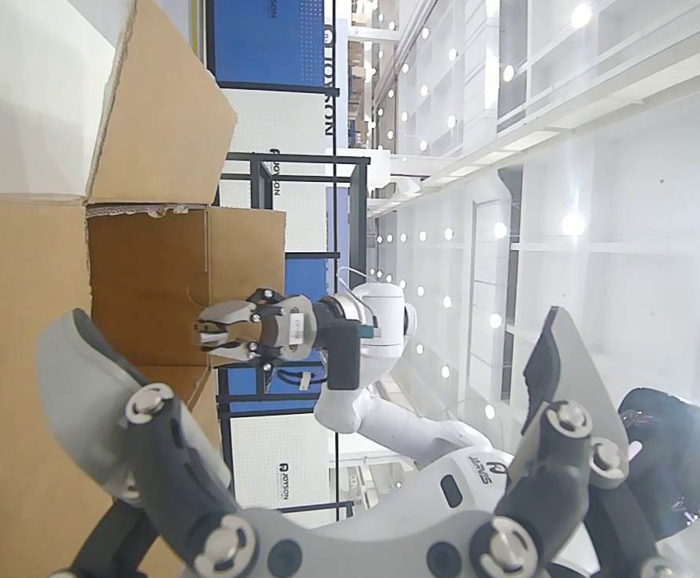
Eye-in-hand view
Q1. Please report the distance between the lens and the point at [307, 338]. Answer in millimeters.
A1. 435 millimeters

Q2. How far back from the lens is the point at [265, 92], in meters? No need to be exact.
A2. 3.04 meters

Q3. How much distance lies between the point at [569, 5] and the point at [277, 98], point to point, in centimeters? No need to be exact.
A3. 383 centimeters

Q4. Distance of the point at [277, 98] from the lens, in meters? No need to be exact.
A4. 3.06 meters

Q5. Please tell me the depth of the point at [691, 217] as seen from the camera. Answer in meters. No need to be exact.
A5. 3.52 meters

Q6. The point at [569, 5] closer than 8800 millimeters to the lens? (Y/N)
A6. Y

